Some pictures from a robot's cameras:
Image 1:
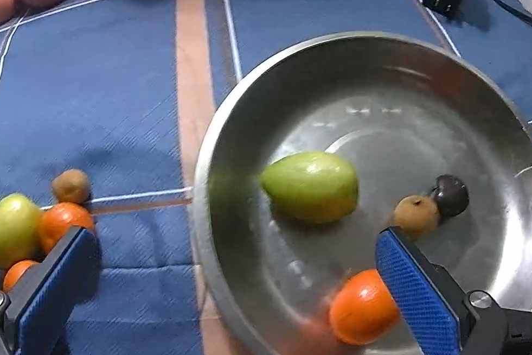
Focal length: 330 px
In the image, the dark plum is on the right.
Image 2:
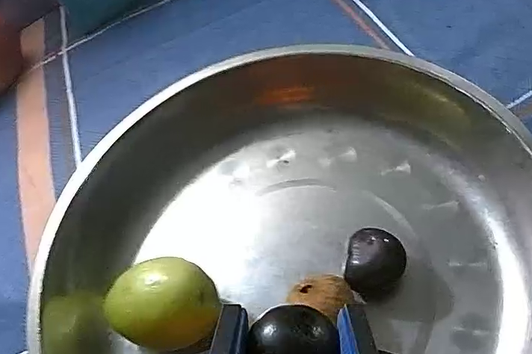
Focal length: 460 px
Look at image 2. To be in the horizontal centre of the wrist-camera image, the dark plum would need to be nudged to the left.
